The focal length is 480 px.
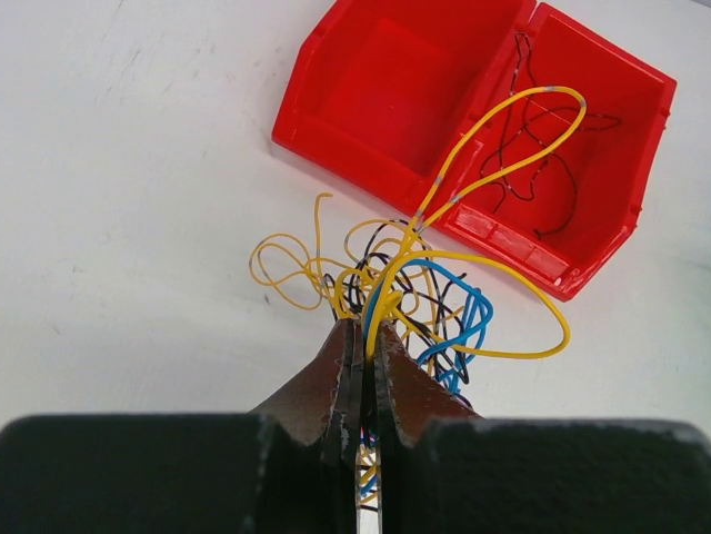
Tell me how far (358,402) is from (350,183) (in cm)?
29.2

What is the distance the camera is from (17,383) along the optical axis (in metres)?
0.29

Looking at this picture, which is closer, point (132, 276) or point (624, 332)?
point (132, 276)

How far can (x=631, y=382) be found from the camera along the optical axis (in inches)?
13.85

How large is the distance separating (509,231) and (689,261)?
191 mm

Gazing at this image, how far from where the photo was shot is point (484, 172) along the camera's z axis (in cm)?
38.4

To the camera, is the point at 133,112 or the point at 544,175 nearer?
the point at 133,112

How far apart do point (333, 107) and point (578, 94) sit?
0.639ft

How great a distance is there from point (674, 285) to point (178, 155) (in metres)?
0.40

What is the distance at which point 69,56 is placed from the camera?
1.194 feet

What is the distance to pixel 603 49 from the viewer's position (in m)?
0.34

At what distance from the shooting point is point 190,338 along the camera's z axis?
315 millimetres

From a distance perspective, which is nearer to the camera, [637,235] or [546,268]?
[546,268]

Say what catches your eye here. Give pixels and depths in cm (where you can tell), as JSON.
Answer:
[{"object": "thin dark wire", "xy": [574, 191]}, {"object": "red bin", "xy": [387, 89], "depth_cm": 39.4}]

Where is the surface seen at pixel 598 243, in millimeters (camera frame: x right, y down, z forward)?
(162, -16, 315)

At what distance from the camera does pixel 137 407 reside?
0.30 meters

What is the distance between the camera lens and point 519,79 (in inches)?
14.55

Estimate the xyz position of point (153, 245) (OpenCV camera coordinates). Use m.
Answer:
(-0.135, -0.014, 0.330)
